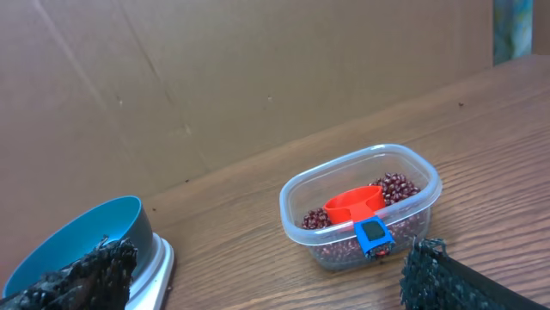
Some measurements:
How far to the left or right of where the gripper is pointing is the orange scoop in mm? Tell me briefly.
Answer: 76 millimeters to the right or so.
